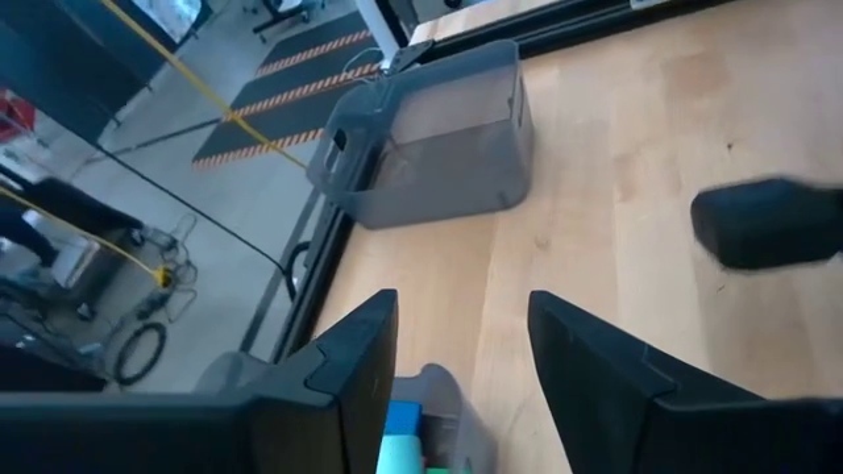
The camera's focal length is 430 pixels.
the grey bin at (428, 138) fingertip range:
39 centimeters
